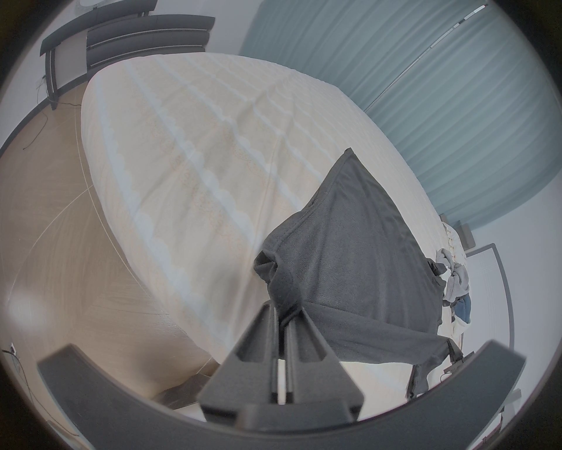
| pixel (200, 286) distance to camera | 10.8 centimeters |
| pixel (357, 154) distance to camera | 35.7 centimeters |
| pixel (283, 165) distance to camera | 20.0 centimeters |
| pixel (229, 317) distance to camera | 10.8 centimeters |
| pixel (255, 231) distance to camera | 14.5 centimeters |
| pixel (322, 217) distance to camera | 18.9 centimeters |
